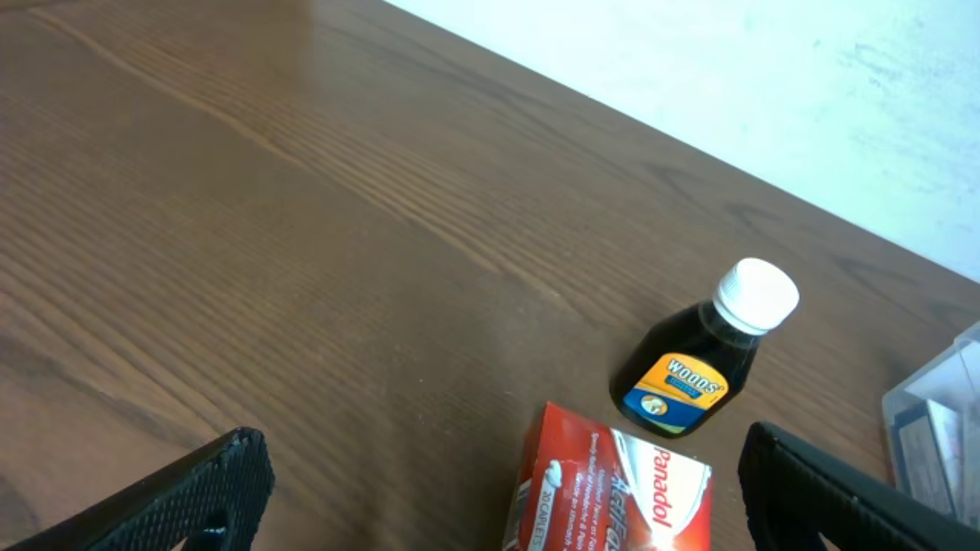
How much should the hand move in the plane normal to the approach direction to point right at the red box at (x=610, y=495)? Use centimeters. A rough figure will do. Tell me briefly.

Shift 5 cm to the right and 11 cm down.

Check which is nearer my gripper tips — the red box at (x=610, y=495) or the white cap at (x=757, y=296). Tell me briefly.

That would be the red box.

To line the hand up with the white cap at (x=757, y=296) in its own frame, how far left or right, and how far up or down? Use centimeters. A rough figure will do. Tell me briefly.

Move 11 cm to the right and 3 cm down.

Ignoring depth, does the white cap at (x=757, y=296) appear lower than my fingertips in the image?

No.

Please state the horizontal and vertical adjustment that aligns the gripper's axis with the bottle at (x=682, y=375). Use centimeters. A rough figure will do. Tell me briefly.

You'd move 9 cm to the right and 8 cm down.

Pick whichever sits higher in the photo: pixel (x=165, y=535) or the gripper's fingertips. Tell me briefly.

The gripper's fingertips are higher in the photo.

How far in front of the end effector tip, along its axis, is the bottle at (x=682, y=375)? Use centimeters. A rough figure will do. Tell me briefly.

Around 13 cm forward.

